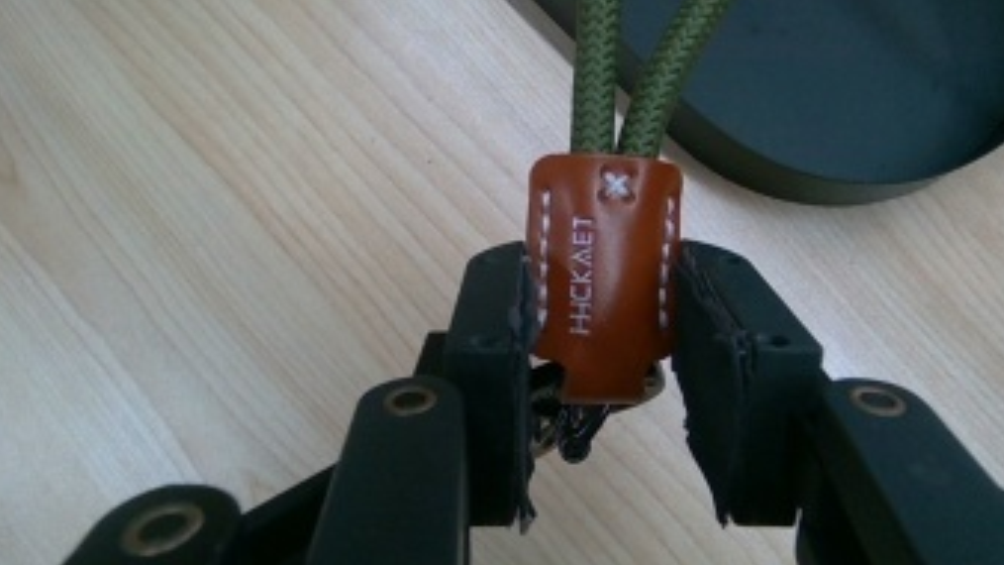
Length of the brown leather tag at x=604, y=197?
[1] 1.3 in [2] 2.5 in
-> [1]
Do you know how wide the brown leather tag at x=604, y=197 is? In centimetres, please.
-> 1.8 cm
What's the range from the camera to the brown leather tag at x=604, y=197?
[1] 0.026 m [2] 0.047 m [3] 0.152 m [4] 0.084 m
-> [4]
